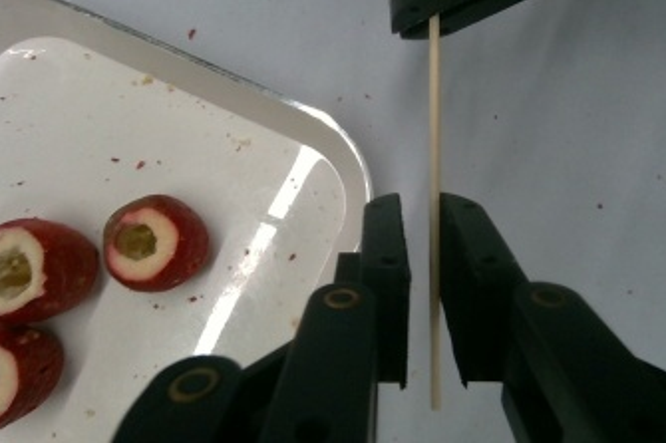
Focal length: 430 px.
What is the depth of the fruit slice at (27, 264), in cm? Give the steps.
True size ≈ 2.9 cm
Edges: (27, 219), (27, 320)
Size in the image = 320 − 219 = 101 px
Depth = focal length × true size ÷ size in the image = 430 × 2.9 ÷ 101 = 12.3 cm
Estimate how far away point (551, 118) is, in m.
0.150
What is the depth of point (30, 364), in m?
0.121
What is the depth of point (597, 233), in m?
0.146
